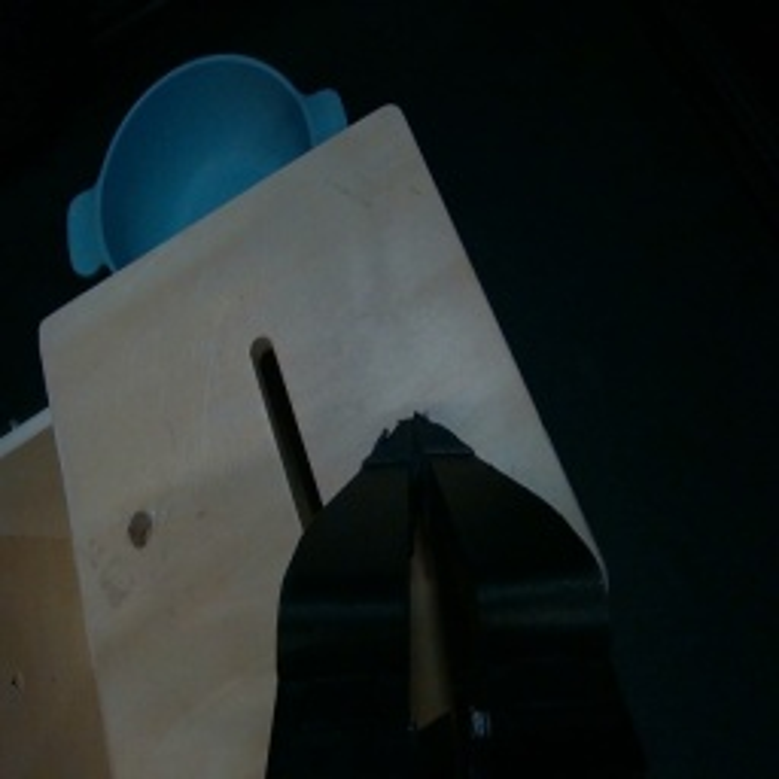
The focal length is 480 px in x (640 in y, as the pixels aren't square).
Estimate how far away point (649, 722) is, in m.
0.210
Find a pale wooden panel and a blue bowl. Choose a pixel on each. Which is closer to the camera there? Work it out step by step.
Pale wooden panel: at (244, 521), depth ≈ 14.9 cm
Blue bowl: at (199, 156), depth ≈ 28.8 cm
Comparison: 14.9 < 28.8
Answer: pale wooden panel
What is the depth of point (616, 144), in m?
0.278
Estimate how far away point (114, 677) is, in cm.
14.4
